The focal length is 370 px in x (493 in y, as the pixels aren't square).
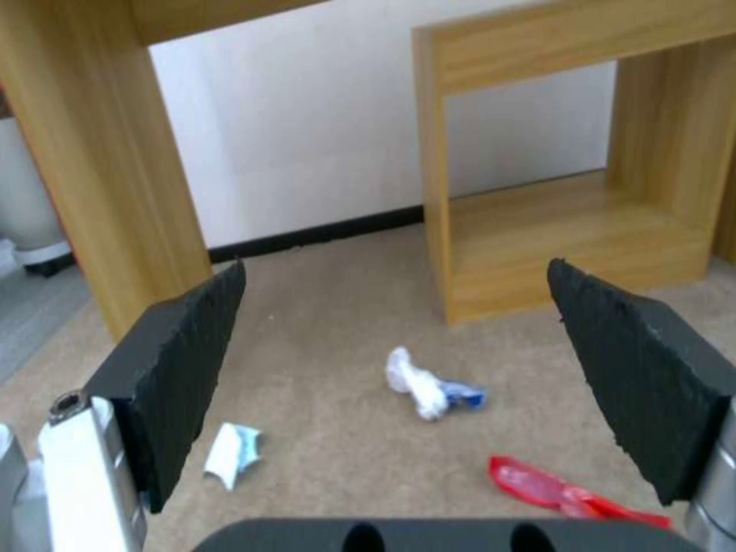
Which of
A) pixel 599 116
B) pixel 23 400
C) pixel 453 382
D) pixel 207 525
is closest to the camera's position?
pixel 207 525

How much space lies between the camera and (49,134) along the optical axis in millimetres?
582

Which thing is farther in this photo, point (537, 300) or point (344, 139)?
point (344, 139)

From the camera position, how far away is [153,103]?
873mm

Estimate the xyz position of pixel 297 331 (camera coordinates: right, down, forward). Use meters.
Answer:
(-0.182, 0.108, 0.952)

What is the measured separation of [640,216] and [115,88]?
3.870 ft

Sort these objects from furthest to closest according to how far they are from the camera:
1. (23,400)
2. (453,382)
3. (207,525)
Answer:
(23,400) → (453,382) → (207,525)

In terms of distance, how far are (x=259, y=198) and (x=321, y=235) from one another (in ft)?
0.755

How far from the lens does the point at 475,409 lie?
67.4cm

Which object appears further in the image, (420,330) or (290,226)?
(290,226)

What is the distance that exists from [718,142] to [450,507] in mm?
747

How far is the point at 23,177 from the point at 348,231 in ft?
4.168

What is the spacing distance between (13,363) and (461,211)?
136.1 centimetres

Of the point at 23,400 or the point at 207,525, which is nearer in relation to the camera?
the point at 207,525

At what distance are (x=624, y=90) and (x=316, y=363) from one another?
963 mm

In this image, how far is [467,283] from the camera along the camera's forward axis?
2.719ft

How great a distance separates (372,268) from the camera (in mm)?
1115

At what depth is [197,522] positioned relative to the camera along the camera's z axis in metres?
0.607

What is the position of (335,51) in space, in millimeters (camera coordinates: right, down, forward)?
(-101, -502, 1108)

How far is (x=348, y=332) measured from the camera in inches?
35.76

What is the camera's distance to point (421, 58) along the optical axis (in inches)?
31.99

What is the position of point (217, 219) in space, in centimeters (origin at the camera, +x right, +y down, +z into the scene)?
(-52.9, -14.6, 129.1)

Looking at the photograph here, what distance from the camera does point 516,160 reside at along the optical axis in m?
1.205
